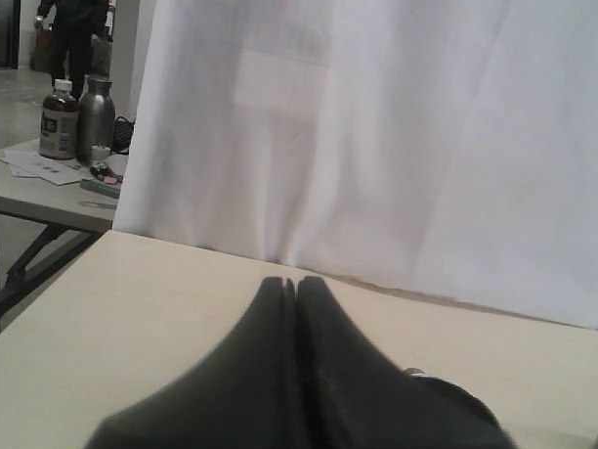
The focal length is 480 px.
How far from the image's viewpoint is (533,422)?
0.507 meters

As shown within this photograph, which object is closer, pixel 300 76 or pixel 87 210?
pixel 300 76

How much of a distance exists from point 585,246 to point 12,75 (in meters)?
5.883

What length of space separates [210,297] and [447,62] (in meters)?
0.424

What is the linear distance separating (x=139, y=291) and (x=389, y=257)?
351mm

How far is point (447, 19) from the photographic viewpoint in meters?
0.599

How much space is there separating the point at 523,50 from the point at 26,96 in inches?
192.64

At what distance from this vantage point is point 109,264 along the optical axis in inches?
24.38

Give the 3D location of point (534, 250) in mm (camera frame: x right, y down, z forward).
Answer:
(339, 37, 699)

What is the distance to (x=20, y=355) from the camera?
1.433 ft

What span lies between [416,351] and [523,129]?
32.5cm

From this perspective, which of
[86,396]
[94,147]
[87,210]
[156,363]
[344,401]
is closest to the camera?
[344,401]

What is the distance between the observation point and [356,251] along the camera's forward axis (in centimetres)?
71.2

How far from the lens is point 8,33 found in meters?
4.906

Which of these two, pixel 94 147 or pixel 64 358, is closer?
pixel 64 358

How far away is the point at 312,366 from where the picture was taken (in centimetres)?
7.7

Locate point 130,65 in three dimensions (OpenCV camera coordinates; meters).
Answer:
(-1.072, -1.014, 3.044)

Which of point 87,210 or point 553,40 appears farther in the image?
point 87,210

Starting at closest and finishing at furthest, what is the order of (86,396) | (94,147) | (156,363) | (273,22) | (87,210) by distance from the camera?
(86,396), (156,363), (273,22), (87,210), (94,147)

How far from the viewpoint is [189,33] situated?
0.613 metres

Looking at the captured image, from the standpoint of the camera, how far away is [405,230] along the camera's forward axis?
2.280 feet

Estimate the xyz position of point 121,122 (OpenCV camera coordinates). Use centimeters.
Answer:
(-40.0, -23.0, 108.3)

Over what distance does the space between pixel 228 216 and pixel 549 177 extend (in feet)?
1.477
